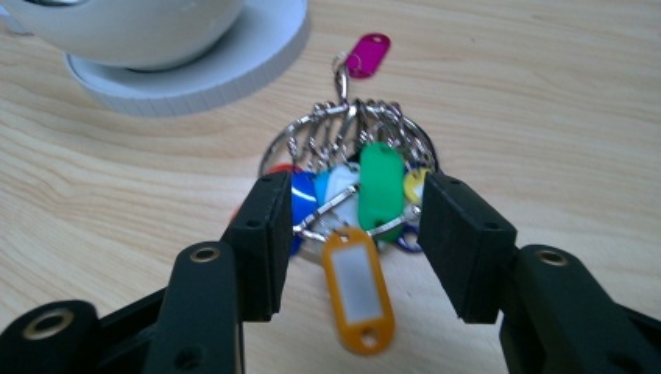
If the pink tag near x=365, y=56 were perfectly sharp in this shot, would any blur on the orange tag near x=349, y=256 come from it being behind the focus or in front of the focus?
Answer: in front of the focus
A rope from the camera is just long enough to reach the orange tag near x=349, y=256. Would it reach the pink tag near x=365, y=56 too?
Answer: no
